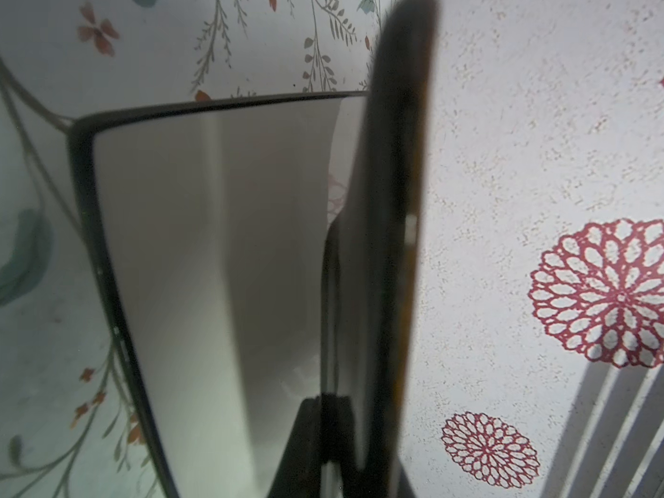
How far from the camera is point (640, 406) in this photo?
1.497ft

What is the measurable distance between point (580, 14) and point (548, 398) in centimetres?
51.0

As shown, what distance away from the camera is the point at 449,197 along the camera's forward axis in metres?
0.469

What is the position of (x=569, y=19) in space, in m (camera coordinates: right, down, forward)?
(0.261, -0.236, 0.331)

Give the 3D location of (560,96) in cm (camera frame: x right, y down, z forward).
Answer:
(27.0, -16.9, 36.1)

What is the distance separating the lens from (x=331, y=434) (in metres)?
0.077

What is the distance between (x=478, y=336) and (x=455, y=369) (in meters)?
0.085

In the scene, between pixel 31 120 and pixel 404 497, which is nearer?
pixel 404 497

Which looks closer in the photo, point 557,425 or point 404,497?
point 404,497

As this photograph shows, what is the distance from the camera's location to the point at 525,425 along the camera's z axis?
562mm

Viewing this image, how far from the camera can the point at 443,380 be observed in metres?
0.609

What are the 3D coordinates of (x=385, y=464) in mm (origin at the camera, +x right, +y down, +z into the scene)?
(10, 38, 62)

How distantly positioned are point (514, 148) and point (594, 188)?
10.4cm

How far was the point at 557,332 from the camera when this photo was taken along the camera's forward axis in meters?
0.473

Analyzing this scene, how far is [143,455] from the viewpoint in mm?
129

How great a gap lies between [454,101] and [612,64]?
165 millimetres

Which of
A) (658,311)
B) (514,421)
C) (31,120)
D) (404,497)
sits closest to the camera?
(404,497)

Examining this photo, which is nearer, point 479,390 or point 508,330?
point 508,330

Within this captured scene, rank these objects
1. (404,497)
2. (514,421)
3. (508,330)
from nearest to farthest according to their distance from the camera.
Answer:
(404,497)
(508,330)
(514,421)

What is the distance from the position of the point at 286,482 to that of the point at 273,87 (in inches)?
5.89

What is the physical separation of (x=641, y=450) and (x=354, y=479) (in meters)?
0.660

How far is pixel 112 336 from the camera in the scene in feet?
0.359

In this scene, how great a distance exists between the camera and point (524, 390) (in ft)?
1.762
